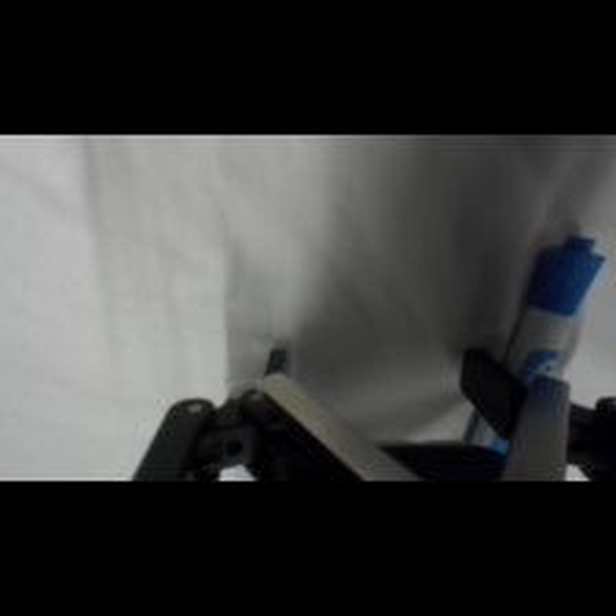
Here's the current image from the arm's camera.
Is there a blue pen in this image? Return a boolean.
true
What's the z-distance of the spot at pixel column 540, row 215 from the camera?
12.8 cm
